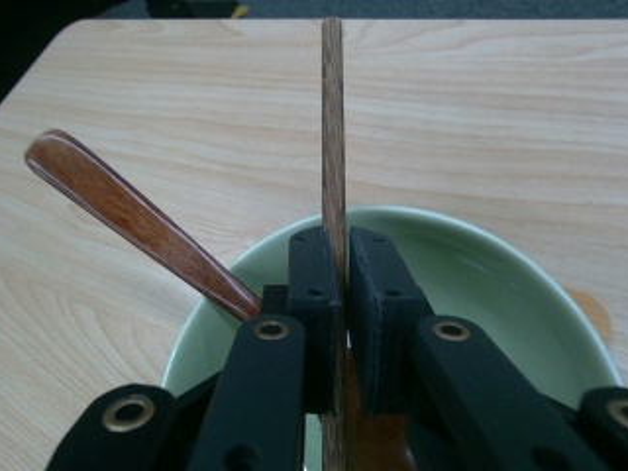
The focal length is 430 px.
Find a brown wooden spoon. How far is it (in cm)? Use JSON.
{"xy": [63, 161], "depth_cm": 13.2}
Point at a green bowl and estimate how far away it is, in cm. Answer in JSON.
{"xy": [483, 281], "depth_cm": 12.9}
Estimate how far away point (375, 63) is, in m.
0.262
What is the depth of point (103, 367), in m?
0.218
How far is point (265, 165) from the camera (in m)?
0.249
